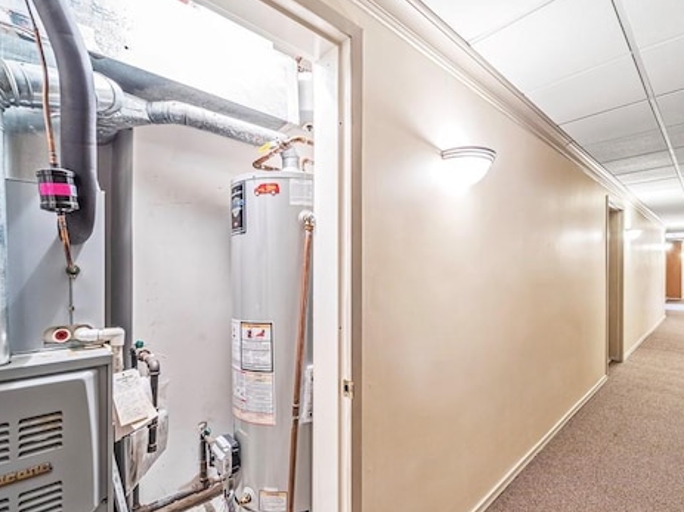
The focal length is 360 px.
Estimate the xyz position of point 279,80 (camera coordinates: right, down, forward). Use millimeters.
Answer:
(-350, -1031, 2232)

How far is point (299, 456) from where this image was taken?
1650mm

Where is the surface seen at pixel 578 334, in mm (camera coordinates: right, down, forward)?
(2154, 715, 3062)

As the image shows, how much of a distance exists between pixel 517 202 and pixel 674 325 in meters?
8.16

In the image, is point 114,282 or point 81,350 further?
point 114,282

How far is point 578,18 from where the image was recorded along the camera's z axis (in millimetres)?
1409

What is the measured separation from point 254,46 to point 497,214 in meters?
1.68

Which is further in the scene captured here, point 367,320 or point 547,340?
point 547,340

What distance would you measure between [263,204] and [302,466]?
1.24 meters

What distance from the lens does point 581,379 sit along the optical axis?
3139mm

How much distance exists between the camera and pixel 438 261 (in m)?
1.59

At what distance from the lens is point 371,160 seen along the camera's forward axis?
52.0 inches

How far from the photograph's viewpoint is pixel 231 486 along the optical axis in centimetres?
180

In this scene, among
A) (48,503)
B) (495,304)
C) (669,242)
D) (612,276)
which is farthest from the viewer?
(669,242)

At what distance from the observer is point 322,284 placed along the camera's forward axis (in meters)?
1.31

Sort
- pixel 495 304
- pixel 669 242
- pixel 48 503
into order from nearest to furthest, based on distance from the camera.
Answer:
pixel 48 503
pixel 495 304
pixel 669 242

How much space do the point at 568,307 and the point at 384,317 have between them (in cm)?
233

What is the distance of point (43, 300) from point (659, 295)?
1042cm

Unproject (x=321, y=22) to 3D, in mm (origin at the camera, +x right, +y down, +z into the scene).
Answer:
(-56, -730, 1185)

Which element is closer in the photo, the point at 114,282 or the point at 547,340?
the point at 114,282

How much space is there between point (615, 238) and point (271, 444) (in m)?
5.11

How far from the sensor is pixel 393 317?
138 centimetres

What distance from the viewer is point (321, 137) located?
133 cm
